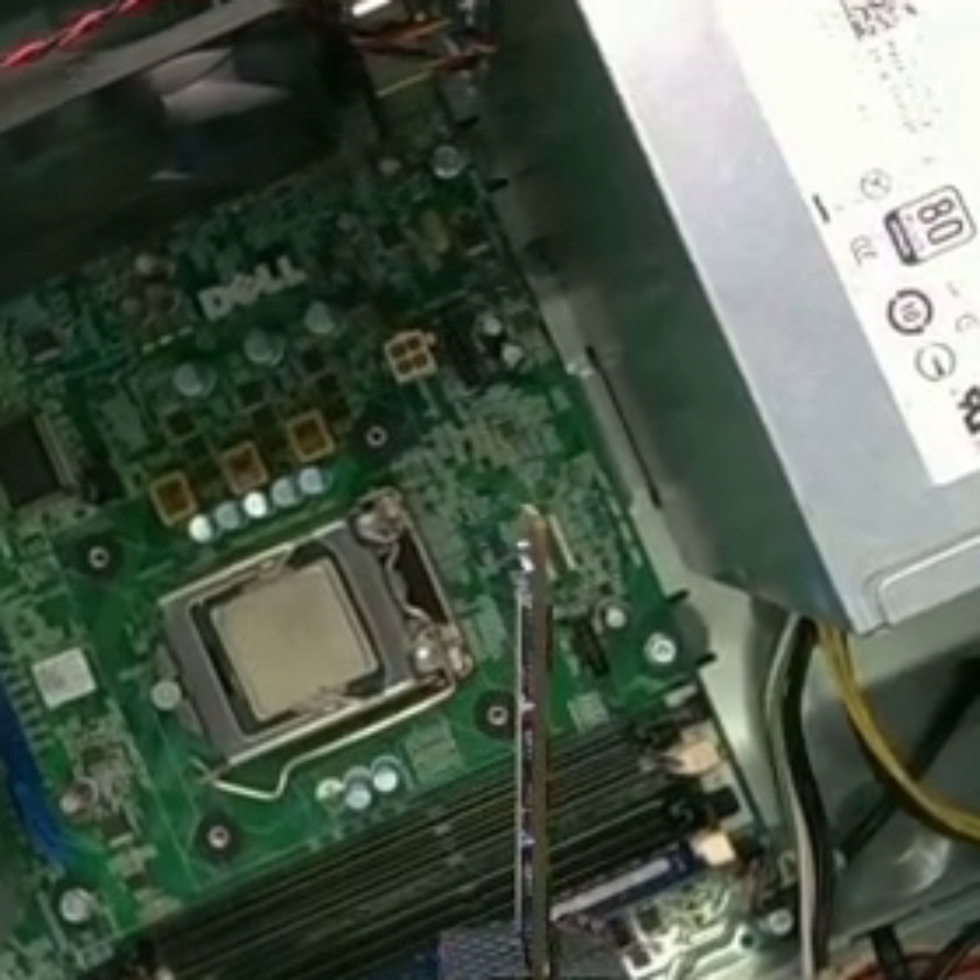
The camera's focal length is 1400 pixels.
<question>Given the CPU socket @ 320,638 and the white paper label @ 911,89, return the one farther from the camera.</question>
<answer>CPU socket</answer>
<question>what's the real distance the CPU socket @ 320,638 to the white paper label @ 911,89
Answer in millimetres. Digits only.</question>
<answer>194</answer>
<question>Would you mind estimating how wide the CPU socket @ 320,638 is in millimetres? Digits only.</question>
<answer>68</answer>
